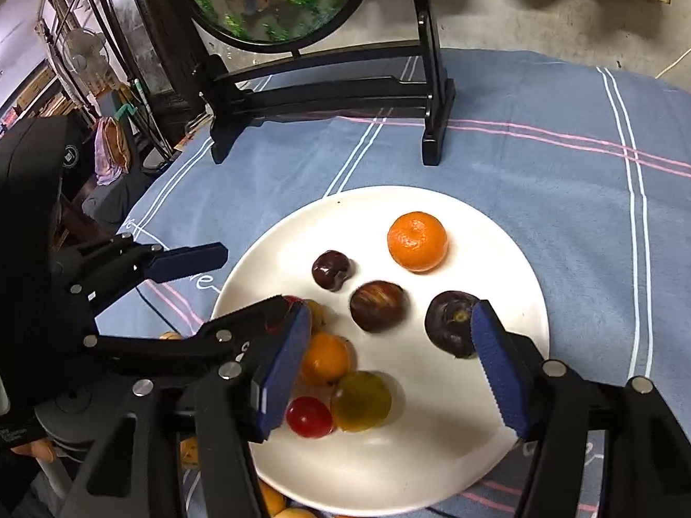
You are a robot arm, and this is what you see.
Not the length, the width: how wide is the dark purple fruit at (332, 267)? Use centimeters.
2.8 centimeters, roughly.
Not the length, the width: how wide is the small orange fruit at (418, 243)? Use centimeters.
4.3 centimeters, roughly.
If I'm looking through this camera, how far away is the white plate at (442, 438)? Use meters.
It's roughly 0.170 meters from the lens.
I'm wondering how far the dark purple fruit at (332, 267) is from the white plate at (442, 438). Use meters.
Roughly 0.151 meters in a straight line.
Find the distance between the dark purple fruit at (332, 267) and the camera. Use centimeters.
Around 24.6 centimeters.
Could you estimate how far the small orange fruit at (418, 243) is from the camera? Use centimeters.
I'd say 22.9 centimeters.
